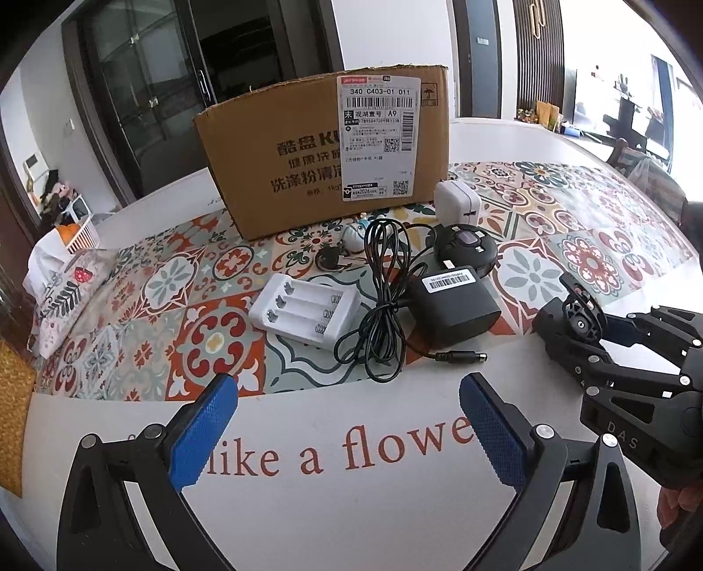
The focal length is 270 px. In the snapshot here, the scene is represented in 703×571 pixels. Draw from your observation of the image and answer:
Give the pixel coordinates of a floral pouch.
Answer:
(66, 294)

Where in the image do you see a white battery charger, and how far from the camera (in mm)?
(303, 308), 203 mm

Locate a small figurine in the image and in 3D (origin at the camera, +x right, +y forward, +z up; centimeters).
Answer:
(356, 233), at (0.7, 22.5, 5.5)

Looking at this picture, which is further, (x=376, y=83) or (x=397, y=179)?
(x=397, y=179)

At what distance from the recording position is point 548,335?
15.0 centimetres

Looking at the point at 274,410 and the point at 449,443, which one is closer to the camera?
the point at 449,443

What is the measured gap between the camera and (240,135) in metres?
0.189

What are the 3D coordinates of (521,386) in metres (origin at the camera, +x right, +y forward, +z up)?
(0.112, 0.142, -0.057)

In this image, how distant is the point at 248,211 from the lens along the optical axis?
0.250 meters

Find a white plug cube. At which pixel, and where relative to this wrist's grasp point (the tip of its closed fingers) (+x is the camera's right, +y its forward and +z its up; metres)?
(457, 202), offset (0.093, 0.077, 0.117)

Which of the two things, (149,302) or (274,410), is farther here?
(149,302)

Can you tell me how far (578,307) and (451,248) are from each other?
0.106 meters

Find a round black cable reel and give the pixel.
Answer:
(466, 246)

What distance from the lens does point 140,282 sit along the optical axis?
28.2cm

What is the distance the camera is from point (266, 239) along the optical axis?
0.927 feet

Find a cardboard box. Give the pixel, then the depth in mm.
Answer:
[325, 154], 219 mm

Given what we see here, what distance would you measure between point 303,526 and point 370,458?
0.191 feet

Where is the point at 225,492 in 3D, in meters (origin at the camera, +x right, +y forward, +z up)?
(-0.077, 0.124, -0.122)

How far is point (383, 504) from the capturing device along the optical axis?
11.5 cm

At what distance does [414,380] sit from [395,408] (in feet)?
0.072

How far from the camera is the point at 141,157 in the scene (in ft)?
1.838

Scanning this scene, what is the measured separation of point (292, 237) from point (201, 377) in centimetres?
16.7

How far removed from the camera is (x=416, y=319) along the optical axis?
0.564ft
